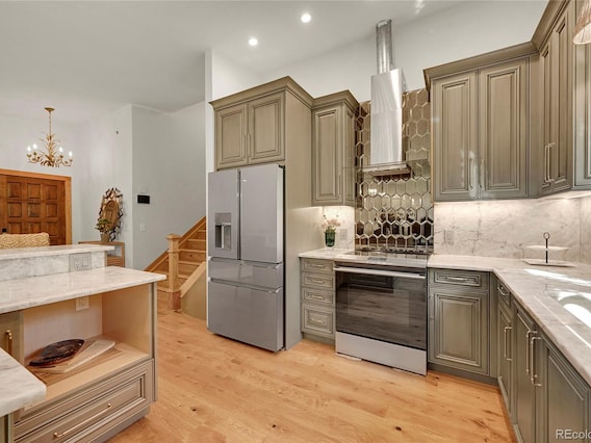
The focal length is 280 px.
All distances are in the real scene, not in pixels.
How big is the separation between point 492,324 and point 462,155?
137cm

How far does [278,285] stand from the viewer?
2.71 metres

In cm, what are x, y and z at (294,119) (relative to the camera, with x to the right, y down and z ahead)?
(-1, -104, 288)

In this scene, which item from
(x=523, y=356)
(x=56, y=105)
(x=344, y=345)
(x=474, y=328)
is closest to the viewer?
(x=523, y=356)

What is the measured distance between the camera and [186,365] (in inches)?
99.0

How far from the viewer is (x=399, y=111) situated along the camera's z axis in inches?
107

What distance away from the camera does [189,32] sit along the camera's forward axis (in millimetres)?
3051

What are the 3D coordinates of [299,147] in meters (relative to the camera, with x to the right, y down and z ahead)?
(0.04, -0.77, 2.95)

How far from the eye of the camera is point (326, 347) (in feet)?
9.36

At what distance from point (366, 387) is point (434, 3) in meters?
3.50

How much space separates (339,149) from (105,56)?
10.3 feet

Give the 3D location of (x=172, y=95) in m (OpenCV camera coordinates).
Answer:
(-2.05, -2.10, 4.68)

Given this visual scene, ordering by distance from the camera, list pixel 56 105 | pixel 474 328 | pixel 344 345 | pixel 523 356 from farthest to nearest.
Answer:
pixel 56 105, pixel 344 345, pixel 474 328, pixel 523 356

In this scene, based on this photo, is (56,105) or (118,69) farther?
(56,105)

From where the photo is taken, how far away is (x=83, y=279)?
1.70m

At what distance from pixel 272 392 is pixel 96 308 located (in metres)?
1.41

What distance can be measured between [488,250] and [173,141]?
5493 millimetres

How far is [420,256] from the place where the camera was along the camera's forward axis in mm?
2675

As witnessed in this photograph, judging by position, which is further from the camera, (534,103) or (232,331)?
(232,331)

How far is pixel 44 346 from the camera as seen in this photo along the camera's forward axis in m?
1.71

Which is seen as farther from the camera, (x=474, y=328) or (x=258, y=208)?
(x=258, y=208)

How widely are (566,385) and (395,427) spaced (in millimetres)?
1158

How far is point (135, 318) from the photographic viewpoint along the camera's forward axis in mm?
1856
